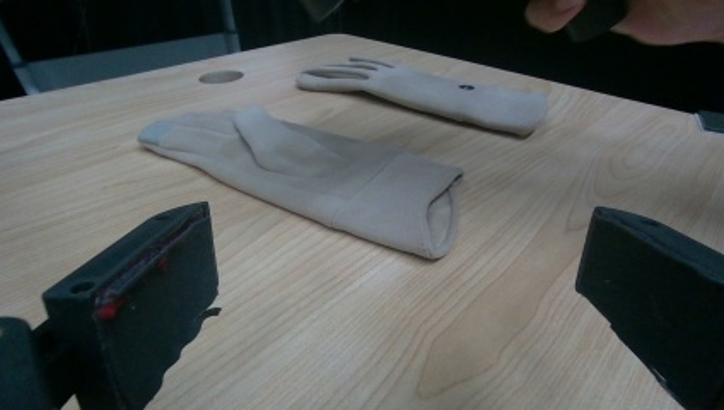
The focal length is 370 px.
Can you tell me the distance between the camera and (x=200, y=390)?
0.429 feet

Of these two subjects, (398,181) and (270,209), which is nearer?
(270,209)

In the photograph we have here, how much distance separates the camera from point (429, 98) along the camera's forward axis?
0.34 meters

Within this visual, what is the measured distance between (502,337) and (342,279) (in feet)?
0.24

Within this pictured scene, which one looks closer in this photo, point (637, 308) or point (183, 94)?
point (637, 308)

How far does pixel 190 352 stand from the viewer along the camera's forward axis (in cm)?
14.2

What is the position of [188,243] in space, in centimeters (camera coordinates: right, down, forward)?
(-3.7, 0.8, 7.8)

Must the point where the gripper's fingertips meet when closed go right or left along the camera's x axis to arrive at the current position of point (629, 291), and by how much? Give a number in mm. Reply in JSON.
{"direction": "right", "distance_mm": 44}

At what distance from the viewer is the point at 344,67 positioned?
38.9 cm

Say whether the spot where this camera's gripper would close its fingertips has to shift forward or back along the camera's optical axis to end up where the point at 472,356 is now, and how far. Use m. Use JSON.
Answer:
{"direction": "forward", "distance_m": 0.028}

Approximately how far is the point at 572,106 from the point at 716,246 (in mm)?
190

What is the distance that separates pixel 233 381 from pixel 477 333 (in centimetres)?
9.5

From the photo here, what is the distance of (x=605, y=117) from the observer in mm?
322

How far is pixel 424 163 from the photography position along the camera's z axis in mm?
259

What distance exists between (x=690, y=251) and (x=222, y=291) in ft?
0.53

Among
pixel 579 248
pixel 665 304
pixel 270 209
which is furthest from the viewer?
pixel 270 209

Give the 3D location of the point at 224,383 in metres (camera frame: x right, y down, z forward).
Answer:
(-0.050, 0.064, 0.133)

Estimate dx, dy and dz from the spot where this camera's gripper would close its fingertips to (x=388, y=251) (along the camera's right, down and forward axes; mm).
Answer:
(4, 16, 77)

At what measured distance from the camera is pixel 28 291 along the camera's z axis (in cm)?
16.8

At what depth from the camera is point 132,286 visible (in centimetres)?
6.1

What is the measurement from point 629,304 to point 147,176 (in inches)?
10.55

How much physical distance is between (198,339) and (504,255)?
14.5 cm

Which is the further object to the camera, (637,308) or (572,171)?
(572,171)

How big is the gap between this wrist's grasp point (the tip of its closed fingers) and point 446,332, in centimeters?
6.3

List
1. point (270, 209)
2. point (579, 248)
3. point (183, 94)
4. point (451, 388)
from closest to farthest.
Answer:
point (451, 388) < point (579, 248) < point (270, 209) < point (183, 94)

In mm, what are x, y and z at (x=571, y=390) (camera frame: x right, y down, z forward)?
(74, 66, 131)

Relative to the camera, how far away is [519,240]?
7.72 inches
